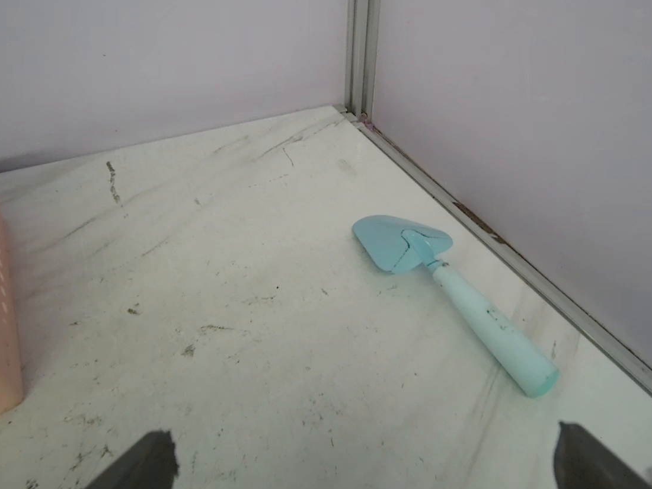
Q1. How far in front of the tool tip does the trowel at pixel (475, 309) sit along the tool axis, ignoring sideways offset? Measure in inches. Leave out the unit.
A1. 6.4

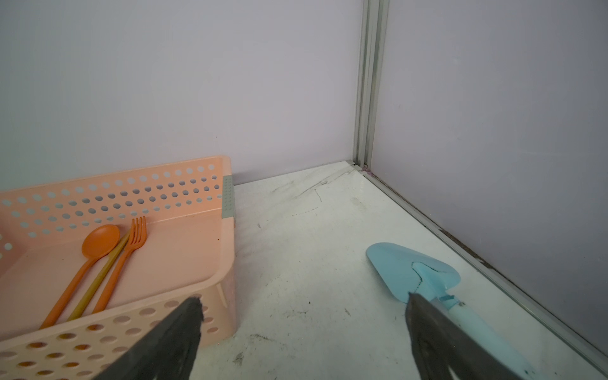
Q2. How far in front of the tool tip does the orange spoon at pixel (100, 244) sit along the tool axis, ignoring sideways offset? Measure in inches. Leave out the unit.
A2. 5.9

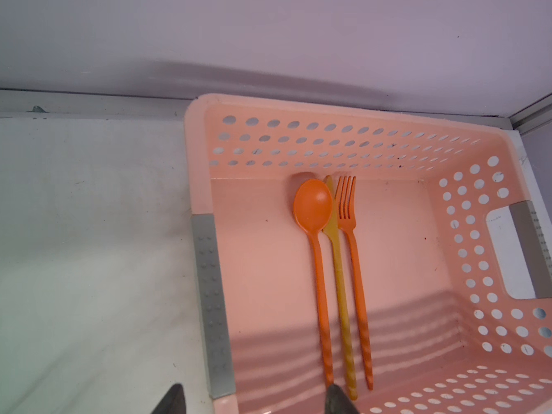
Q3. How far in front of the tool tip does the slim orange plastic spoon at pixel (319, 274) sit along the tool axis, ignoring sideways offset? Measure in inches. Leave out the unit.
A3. 5.5

